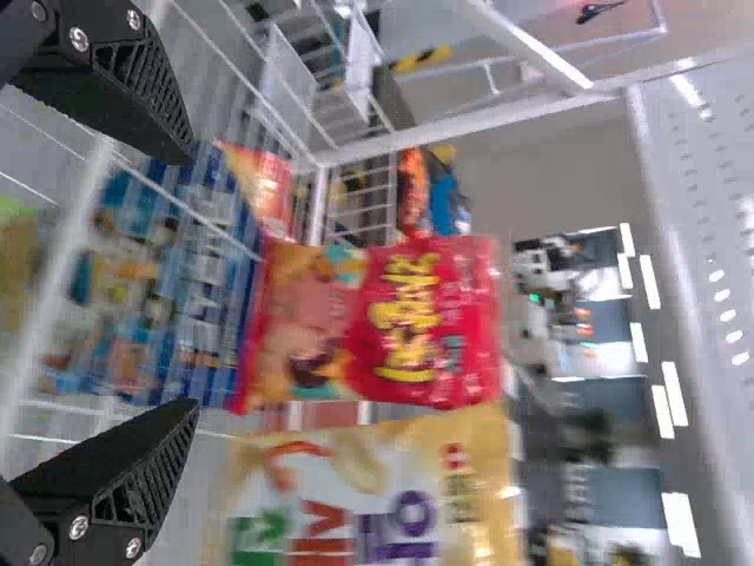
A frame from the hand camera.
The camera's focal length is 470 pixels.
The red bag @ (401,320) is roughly 129 millimeters across.
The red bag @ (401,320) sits 380 millimeters from the camera.
